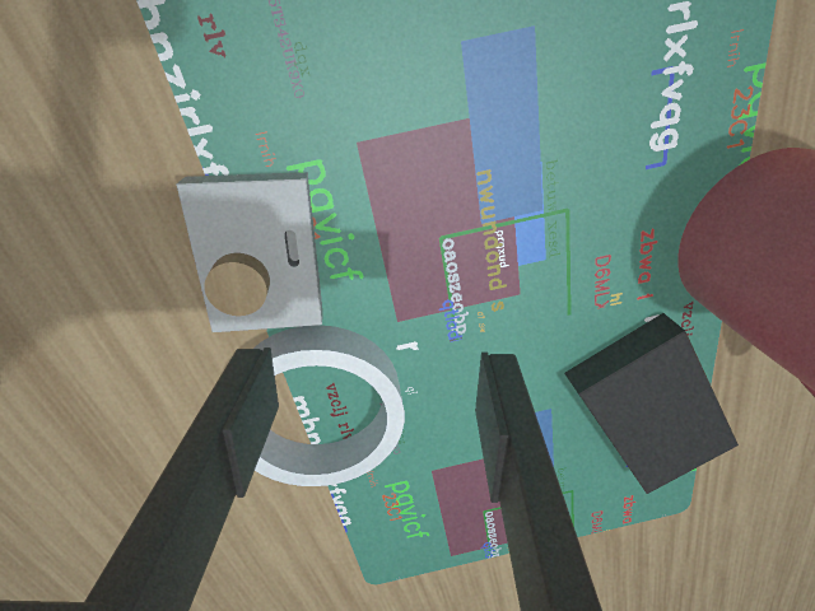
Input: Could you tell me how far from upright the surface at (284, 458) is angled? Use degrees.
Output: about 0°
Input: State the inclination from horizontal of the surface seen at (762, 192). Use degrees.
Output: about 87°
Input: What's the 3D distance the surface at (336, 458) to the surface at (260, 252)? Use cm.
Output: about 13.4 cm
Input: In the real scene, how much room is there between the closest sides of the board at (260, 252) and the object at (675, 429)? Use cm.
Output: about 15.0 cm
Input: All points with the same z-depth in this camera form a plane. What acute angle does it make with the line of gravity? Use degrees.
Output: about 61°
